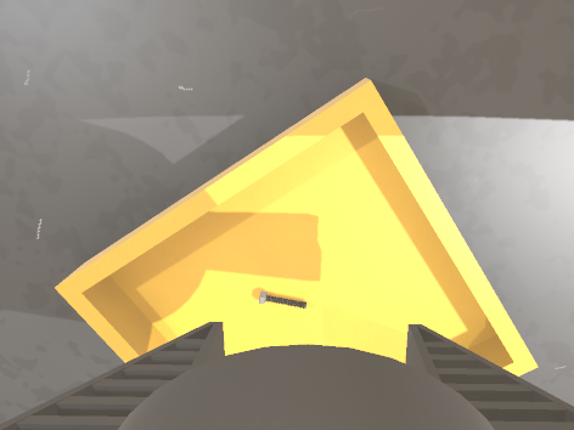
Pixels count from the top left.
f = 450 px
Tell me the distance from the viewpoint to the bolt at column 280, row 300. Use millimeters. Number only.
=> 168
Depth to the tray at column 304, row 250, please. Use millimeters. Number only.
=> 164
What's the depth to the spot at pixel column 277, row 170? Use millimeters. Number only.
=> 155
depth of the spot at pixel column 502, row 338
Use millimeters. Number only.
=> 149
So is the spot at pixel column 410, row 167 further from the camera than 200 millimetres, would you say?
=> No
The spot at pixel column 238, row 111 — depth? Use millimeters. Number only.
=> 152
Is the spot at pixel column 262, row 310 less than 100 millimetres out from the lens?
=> No
